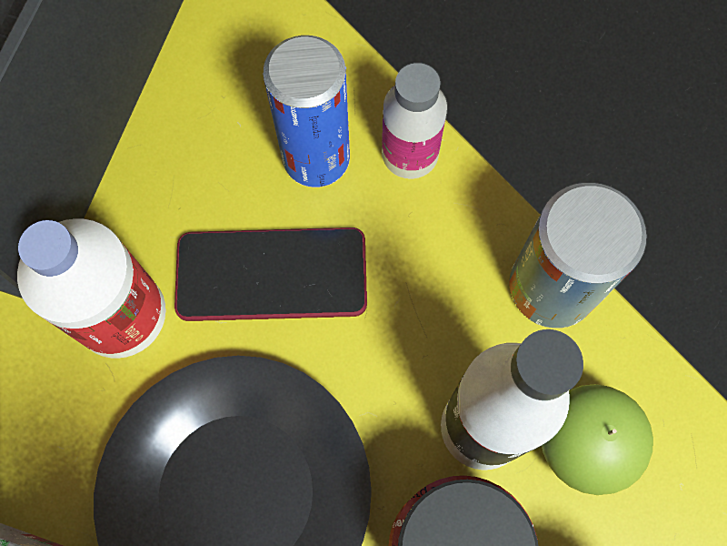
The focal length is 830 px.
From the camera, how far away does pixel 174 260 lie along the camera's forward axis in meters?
0.634

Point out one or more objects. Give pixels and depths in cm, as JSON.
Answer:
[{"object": "bottle", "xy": [89, 287], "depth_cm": 50.2}, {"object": "phone", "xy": [271, 274], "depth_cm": 62.2}]

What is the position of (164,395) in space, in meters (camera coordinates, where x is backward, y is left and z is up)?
(-0.587, 0.140, -0.086)

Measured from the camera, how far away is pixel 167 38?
2.275ft

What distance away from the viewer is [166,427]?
587mm

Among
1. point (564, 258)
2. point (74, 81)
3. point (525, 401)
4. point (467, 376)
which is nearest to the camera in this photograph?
point (525, 401)

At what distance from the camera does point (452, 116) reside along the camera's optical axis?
1.592 meters

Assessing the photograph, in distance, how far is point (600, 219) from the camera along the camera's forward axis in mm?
512

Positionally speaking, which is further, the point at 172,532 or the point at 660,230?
the point at 660,230

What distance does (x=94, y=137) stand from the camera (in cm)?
61.0

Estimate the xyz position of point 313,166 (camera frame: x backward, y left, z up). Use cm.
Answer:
(-61.0, 3.6, 7.8)

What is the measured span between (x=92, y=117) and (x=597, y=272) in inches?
14.29

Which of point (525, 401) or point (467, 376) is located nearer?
point (525, 401)

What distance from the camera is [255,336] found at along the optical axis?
0.616m

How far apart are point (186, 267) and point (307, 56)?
7.41 inches

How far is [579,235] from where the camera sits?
50.9 centimetres

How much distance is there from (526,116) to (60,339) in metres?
1.165

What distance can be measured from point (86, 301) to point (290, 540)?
0.212 m
